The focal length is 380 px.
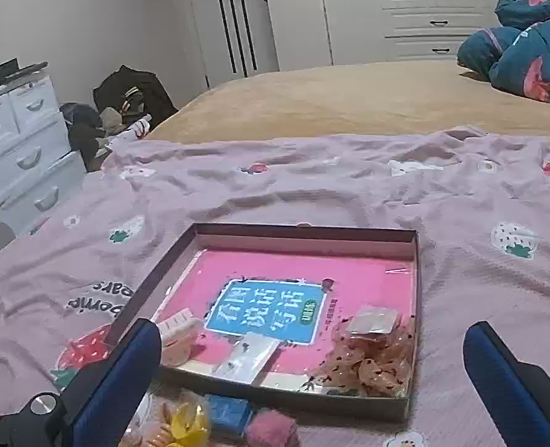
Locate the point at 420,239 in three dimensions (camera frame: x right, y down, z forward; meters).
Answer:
(0.174, 0.020, 0.433)

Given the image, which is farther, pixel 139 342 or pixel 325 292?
pixel 325 292

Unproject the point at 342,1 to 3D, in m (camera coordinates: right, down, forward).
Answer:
(0.442, -1.554, 2.293)

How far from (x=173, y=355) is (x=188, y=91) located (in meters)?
3.357

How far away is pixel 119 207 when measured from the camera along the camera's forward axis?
67.7 cm

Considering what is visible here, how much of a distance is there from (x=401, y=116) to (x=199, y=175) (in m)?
0.533

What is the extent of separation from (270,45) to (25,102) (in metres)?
2.310

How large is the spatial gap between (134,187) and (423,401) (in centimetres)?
66.2

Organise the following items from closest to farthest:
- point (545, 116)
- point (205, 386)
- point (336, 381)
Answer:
1. point (336, 381)
2. point (205, 386)
3. point (545, 116)

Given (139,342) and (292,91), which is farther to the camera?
(292,91)

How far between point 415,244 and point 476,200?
156 mm

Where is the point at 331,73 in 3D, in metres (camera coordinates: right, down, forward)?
(0.233, -0.649, 1.532)

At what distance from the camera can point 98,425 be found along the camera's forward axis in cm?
7.0

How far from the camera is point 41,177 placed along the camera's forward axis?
140.1 cm

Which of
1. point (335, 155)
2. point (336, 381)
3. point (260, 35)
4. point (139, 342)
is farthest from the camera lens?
point (260, 35)

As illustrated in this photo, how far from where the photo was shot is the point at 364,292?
0.404 meters

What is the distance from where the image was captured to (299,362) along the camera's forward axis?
345 mm

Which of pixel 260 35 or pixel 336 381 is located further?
pixel 260 35

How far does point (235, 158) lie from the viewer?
771mm

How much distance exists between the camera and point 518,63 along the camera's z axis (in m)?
0.936

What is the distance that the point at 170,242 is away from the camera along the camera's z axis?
557mm

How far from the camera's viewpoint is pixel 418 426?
25.8cm

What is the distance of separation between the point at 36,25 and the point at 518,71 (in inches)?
92.88
